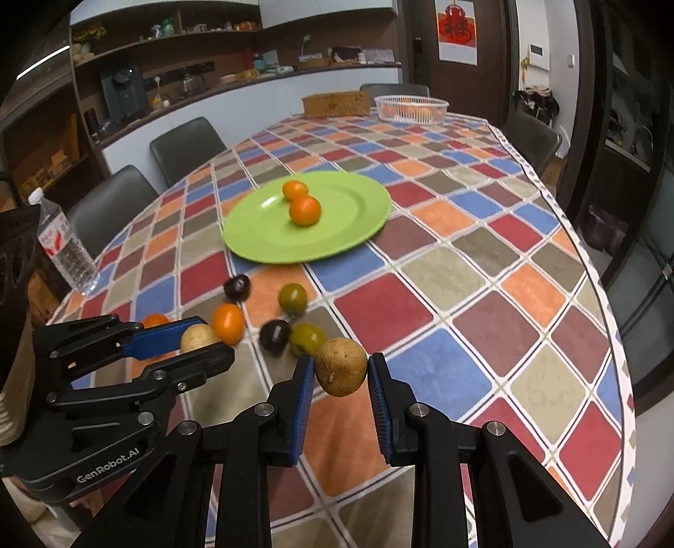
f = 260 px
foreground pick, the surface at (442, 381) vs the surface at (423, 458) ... The surface at (423, 458).
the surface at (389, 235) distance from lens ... 0.29 meters.
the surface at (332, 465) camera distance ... 0.14 meters.
